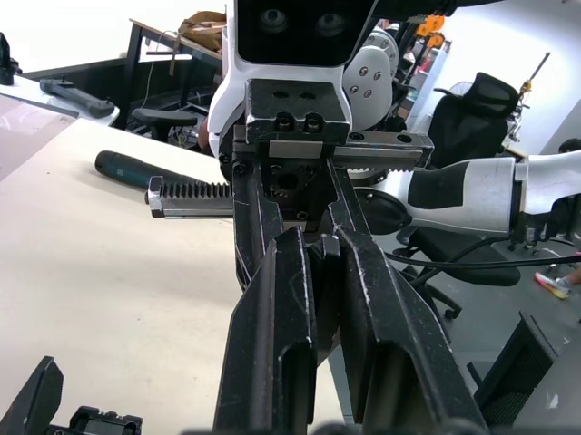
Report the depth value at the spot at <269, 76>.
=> 0.135 metres
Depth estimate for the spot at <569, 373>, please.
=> 0.239 metres
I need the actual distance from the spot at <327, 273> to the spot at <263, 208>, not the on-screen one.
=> 0.037 metres
